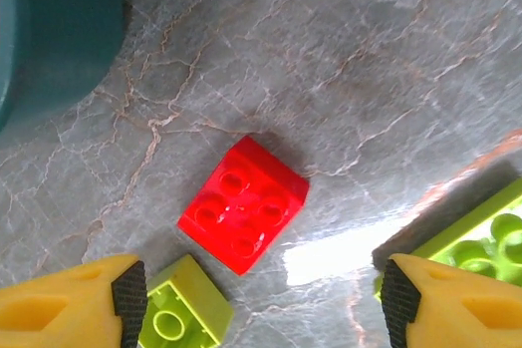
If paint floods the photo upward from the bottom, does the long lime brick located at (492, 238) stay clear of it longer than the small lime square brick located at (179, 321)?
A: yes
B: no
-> A: yes
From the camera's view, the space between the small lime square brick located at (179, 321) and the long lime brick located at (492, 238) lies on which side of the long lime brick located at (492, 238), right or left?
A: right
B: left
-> B: left
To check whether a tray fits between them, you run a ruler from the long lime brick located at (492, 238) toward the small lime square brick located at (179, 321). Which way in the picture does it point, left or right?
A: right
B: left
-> B: left
